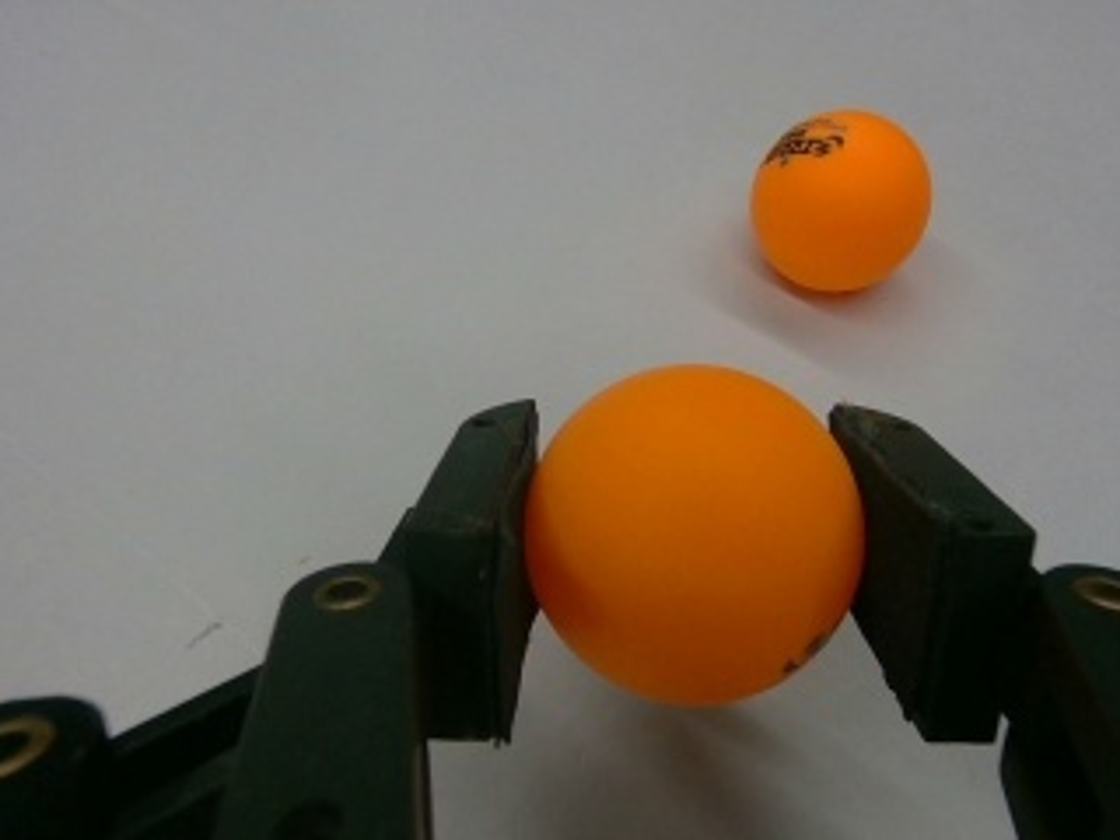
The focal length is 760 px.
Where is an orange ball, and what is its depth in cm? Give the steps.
Location: (841, 187)
Edge pixels: (841, 113), (841, 292)
Size in the image = 292 - 113 = 179 px
Real size ~ 3.8 cm
Distance = focal length * real size / size in the image = 760 * 3.8 / 179 = 16.1 cm
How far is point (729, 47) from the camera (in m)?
0.249
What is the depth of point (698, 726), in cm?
12.3
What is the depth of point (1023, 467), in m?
0.157
